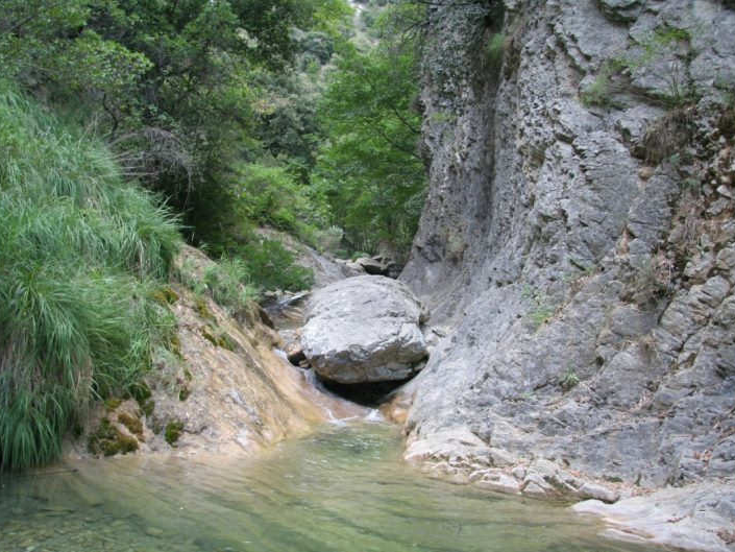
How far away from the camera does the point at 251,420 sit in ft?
22.6

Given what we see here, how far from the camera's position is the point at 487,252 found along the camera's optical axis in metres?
10.9

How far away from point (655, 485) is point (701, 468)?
44 cm

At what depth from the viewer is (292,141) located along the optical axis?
93.1ft

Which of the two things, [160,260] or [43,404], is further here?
[160,260]

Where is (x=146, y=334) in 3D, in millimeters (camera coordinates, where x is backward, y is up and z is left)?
(-6623, -607, 2296)

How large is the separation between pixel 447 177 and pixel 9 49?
1006 centimetres

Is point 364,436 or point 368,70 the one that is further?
point 368,70

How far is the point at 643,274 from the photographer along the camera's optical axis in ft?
21.2

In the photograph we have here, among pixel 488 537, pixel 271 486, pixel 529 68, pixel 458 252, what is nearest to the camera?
pixel 488 537

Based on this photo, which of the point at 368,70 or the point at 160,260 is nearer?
the point at 160,260

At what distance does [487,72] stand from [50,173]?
8525 millimetres

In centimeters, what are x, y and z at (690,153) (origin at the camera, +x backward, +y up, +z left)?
(-685, 133, -351)

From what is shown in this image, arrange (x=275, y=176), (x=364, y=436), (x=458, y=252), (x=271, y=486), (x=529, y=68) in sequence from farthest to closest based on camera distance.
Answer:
1. (x=275, y=176)
2. (x=458, y=252)
3. (x=529, y=68)
4. (x=364, y=436)
5. (x=271, y=486)

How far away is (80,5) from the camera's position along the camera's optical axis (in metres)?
7.99

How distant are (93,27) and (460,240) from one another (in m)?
7.77

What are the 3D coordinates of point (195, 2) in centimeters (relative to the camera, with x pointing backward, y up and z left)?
(-1133, 486, 306)

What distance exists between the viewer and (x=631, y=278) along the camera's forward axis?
666cm

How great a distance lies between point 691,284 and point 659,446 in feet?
5.41

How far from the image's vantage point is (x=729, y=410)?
5.19 metres

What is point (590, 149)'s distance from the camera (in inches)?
307

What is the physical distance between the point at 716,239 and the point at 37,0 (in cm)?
738

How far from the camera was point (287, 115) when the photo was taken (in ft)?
91.9
